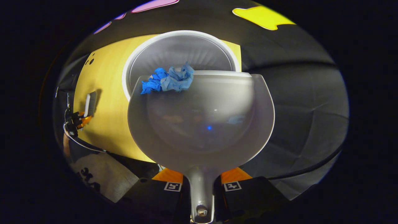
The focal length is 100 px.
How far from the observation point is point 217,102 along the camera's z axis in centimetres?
15.9

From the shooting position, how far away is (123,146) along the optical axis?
0.348 metres

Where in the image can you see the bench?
(103, 124)

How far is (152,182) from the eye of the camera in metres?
0.061

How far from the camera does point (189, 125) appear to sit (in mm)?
158

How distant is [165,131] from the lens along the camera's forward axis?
0.152m

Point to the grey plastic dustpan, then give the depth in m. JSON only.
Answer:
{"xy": [202, 124], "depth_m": 0.158}

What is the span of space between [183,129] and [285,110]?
0.586 meters

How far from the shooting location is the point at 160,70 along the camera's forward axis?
0.445 ft

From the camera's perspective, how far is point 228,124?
15.5cm

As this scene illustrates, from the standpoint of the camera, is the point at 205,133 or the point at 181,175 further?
the point at 205,133

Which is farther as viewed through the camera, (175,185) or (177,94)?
(177,94)

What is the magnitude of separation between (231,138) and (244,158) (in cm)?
4.6

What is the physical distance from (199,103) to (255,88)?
10.6 cm

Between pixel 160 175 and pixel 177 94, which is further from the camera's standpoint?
pixel 177 94

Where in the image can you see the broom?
(89, 104)

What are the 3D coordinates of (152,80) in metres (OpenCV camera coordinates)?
(-0.077, -0.062, 0.141)

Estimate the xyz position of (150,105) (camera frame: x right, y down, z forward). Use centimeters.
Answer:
(-8.5, -1.7, 15.7)

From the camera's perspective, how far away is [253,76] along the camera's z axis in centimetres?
15.4

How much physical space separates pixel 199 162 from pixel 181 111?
0.303 ft

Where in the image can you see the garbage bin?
[180,46]
